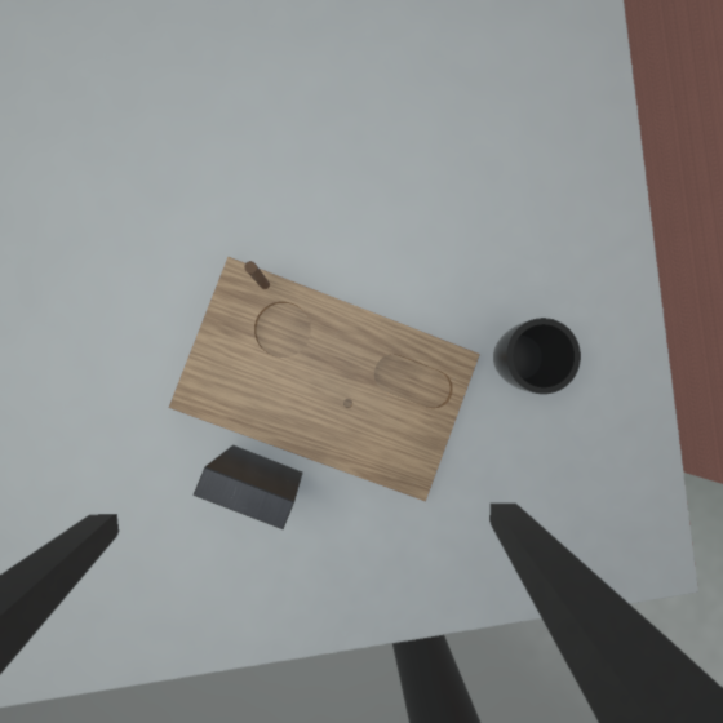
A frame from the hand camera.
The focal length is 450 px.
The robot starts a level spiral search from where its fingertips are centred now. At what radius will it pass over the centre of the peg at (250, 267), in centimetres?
11.0 cm.
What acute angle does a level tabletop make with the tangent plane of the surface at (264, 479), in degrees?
90°.
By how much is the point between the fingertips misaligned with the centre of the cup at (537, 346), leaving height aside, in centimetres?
15.8 cm.
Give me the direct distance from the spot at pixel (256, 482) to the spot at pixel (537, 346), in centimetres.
22.7 cm.
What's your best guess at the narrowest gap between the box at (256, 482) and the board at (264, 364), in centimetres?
1.1 cm.
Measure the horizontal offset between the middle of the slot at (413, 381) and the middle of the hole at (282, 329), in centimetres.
10.3 cm.
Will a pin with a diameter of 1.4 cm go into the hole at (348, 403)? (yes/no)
No.
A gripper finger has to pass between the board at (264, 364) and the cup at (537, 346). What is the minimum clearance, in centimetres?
1.0 cm.
